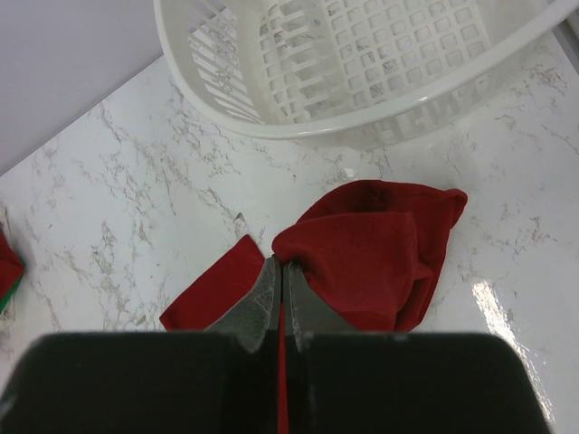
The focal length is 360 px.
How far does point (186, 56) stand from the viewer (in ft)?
1.21

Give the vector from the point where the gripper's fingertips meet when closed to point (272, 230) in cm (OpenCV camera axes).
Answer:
(-1.8, -0.5, 31.9)

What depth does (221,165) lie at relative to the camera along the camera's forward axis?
514 mm

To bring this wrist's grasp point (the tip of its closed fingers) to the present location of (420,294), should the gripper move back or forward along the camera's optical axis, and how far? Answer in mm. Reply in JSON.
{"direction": "forward", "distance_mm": 207}

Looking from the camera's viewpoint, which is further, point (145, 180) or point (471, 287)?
point (145, 180)

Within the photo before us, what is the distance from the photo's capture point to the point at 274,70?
0.48 metres

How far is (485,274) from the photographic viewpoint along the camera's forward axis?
1.178 feet

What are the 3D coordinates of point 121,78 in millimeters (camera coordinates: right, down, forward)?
(-290, -244, 611)

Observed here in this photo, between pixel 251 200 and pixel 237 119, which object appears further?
pixel 251 200

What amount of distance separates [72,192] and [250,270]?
1.343ft

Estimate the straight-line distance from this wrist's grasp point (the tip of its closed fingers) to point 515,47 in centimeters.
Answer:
22.2

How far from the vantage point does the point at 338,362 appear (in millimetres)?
32

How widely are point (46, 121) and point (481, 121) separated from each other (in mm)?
722

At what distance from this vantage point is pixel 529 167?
0.35 metres

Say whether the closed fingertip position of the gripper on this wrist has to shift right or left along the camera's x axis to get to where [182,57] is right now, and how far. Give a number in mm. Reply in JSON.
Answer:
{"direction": "left", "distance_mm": 107}

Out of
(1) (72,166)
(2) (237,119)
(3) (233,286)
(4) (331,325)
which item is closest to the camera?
(4) (331,325)

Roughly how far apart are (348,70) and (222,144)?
0.20 meters

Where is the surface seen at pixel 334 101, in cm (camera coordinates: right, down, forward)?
(5.8, -14.5, 44.0)

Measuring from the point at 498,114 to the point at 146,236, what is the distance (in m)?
0.51

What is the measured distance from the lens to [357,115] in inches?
10.44

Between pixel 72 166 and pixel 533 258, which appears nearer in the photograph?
pixel 533 258

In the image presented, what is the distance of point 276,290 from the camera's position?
0.11 m

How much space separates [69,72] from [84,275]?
0.34 metres

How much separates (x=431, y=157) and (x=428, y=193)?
5.4 cm

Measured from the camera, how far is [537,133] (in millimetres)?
352

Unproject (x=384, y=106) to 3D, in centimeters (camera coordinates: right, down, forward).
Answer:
(7.1, -8.2, 25.9)

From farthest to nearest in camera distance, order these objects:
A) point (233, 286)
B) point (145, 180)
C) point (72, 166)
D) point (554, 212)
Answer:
point (72, 166)
point (145, 180)
point (233, 286)
point (554, 212)
